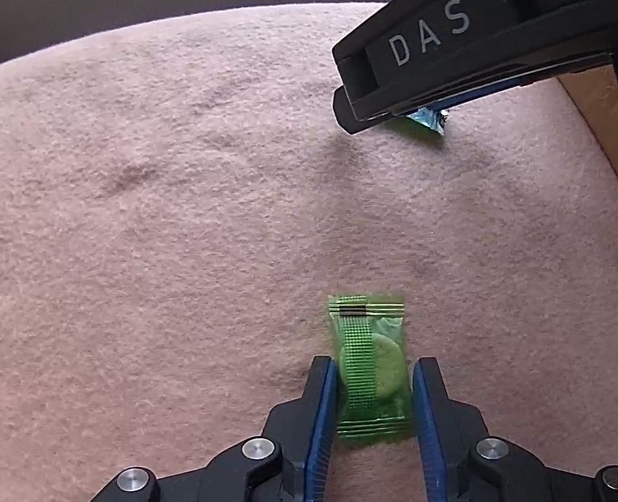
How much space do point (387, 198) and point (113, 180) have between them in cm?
10.5

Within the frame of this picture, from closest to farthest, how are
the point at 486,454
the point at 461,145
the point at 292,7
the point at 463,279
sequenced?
the point at 486,454
the point at 463,279
the point at 461,145
the point at 292,7

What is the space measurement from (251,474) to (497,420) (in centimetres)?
8.9

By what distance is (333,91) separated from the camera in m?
0.171

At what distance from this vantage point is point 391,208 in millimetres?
150

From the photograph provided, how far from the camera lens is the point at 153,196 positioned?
145 mm

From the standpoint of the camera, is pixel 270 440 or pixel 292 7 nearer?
pixel 270 440

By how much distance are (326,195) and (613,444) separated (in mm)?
148

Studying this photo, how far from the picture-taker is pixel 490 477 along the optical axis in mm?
67

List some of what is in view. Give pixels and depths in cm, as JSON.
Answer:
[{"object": "light green candy", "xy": [370, 368], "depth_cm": 12.2}]

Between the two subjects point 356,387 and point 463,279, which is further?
point 463,279

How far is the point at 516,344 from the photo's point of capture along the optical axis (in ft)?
0.433

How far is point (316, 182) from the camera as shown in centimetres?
15.2

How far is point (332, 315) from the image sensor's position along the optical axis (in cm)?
13.1

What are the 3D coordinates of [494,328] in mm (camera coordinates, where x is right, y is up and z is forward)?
(64, -27, 134)

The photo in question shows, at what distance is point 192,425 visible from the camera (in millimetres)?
116

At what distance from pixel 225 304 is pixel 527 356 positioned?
10.6 cm

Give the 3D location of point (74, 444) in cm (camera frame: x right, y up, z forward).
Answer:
(-7.8, -6.0, 10.9)
